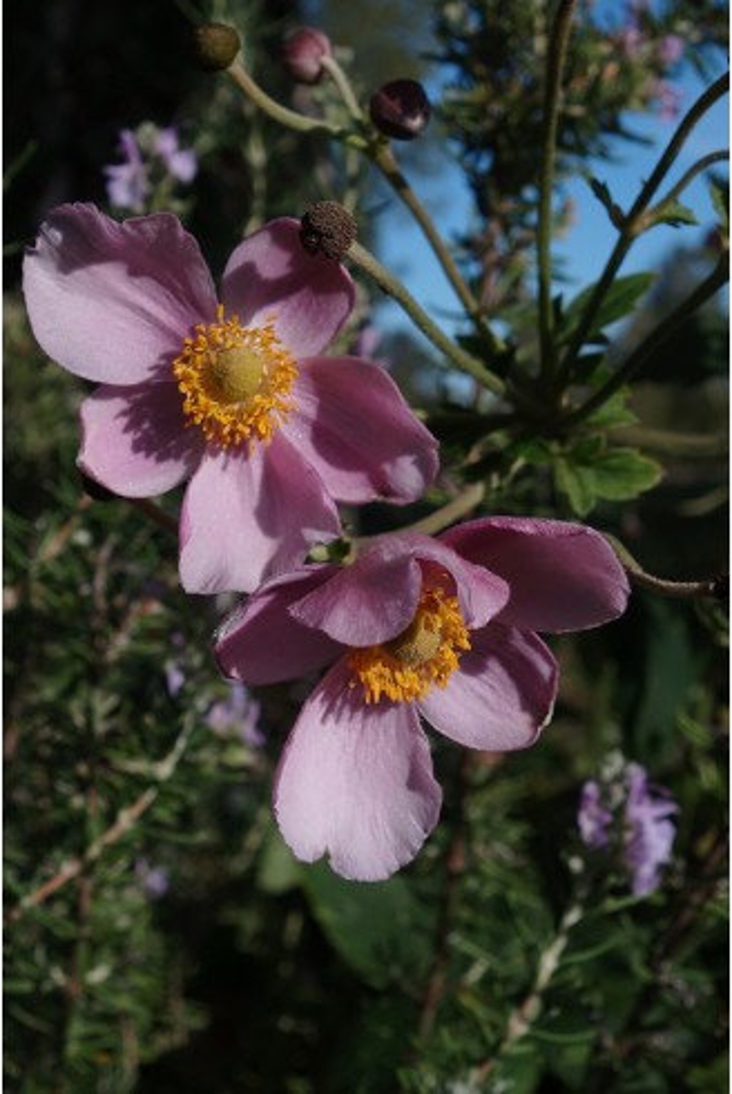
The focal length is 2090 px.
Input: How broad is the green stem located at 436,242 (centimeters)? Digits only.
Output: 0.2
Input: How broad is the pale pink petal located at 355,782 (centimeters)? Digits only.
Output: 2.2
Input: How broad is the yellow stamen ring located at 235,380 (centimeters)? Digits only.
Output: 1.7
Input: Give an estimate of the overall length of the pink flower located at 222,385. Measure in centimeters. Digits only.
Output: 6.5
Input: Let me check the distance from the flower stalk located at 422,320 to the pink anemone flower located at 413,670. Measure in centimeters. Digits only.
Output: 5.2
